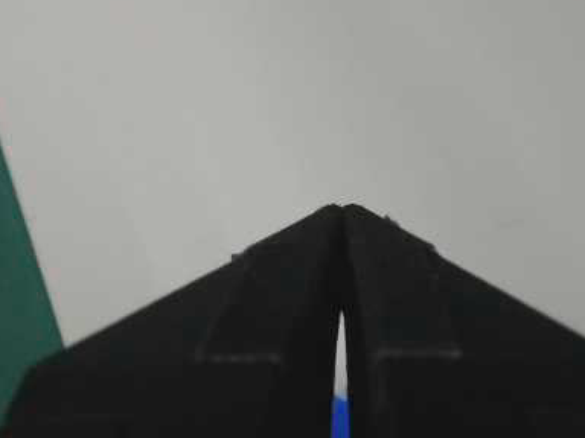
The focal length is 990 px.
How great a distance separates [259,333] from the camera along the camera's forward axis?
0.297ft

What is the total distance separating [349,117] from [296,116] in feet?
0.064

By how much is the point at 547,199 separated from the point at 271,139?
9.9cm

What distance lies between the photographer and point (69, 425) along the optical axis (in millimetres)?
74

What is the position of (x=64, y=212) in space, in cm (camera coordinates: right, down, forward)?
(-8.1, -0.2, 35.9)

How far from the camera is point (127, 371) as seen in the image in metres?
0.083

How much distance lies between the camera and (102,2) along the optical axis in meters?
0.411

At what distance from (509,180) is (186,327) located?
248 mm

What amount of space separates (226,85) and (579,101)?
12.8cm

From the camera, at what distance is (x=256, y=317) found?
0.312ft

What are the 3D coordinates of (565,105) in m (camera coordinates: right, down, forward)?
(0.094, -0.039, 0.337)

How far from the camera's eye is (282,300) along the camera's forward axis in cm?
10.0

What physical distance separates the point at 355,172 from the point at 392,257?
8.96 inches

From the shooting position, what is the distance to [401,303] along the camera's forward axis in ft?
0.320

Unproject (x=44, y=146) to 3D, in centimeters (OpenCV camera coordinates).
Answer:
(-9.2, -2.7, 37.7)

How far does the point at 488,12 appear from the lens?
0.365 m

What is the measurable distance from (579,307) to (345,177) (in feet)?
0.296

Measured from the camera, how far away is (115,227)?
1.151 ft
